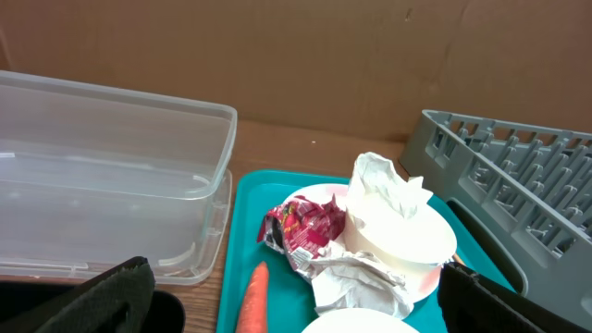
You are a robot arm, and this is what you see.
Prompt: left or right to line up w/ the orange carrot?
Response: Left.

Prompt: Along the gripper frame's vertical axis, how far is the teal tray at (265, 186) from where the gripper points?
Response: Down: 5.3 in.

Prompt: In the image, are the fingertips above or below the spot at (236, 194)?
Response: Below.

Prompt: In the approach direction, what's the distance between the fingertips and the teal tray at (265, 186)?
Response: 11.5 in.

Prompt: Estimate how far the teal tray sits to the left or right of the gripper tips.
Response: Left: 1.7 in.

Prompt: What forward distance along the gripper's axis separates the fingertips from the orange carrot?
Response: 3.5 in.

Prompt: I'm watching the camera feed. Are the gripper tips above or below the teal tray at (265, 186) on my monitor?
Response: Below.

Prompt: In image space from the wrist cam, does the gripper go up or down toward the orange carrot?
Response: Down.

